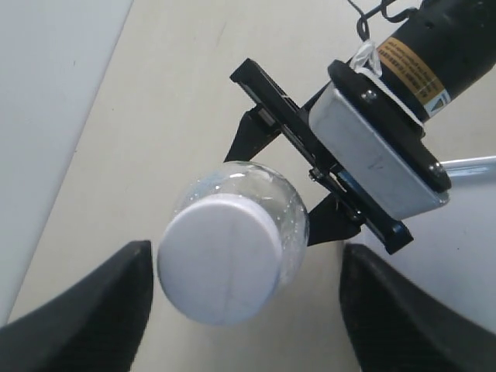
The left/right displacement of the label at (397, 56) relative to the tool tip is 8.6 cm right.
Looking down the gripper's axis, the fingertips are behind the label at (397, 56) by 13.0 cm.
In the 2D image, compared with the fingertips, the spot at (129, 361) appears lower.
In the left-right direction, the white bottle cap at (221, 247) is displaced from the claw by 0.9 cm left.
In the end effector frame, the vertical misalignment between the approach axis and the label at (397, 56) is 5.5 cm up.
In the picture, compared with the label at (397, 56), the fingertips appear lower.
